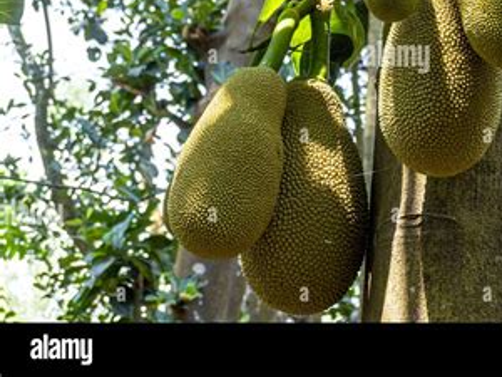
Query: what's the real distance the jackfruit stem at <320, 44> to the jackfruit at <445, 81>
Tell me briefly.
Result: The straight-line distance between the jackfruit stem at <320, 44> and the jackfruit at <445, 81> is 0.47 metres.
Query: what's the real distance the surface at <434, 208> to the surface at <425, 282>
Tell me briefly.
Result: The straight-line distance between the surface at <434, 208> and the surface at <425, 282> is 0.10 metres.
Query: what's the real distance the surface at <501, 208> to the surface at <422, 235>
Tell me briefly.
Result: The straight-line distance between the surface at <501, 208> and the surface at <422, 235> is 0.11 metres.
